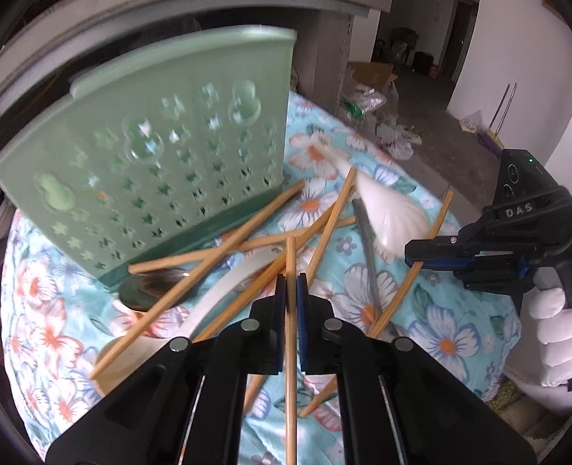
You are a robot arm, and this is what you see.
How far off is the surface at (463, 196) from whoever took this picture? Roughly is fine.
around 967 millimetres
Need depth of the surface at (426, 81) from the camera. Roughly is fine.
around 2534 millimetres
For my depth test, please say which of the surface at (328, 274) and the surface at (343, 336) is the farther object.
the surface at (328, 274)
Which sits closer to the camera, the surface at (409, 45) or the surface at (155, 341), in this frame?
the surface at (155, 341)
